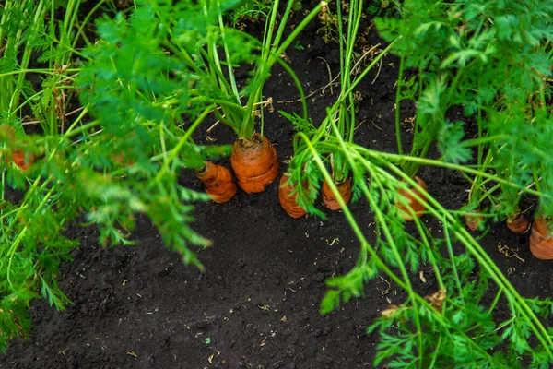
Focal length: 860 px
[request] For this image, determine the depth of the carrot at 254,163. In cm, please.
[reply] 79.6 centimeters
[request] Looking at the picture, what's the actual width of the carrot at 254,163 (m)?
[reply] 0.042 meters
